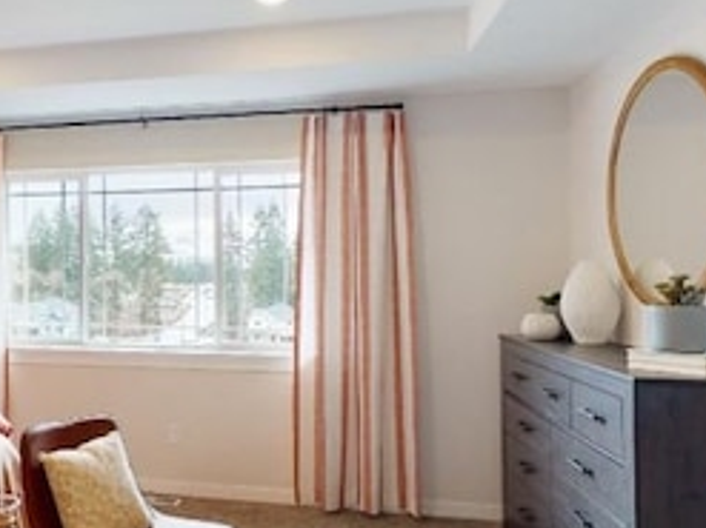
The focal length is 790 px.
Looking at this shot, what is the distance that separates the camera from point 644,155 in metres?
3.47

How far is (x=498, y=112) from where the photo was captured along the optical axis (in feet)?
14.5

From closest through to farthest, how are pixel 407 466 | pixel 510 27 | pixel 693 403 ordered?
pixel 693 403
pixel 510 27
pixel 407 466

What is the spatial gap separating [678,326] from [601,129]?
55.4 inches

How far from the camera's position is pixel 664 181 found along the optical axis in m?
3.33

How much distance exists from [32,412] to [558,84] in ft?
11.1

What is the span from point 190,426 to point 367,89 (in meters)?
2.07

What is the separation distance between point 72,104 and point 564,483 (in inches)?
113

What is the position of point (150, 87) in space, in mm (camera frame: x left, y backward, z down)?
(993, -3734, -873)

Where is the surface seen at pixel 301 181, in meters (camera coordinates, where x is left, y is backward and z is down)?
(0.30, -4.30, -0.45)

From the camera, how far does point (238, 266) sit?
452 centimetres

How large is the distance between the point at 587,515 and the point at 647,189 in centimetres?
127

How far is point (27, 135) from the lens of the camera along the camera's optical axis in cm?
437

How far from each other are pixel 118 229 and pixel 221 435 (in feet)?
4.43

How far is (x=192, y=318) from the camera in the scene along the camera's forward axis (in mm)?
4513

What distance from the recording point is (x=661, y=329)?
282 centimetres

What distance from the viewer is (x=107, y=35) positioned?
3.49 m

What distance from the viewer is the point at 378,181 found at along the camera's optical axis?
4328 millimetres

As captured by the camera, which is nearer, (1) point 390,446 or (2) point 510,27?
(2) point 510,27

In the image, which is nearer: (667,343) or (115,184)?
(667,343)

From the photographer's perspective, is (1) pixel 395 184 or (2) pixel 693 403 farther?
(1) pixel 395 184

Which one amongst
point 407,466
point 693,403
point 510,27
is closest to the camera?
point 693,403

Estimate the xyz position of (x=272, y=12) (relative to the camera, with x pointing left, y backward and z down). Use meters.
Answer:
(0.36, -3.41, -1.08)
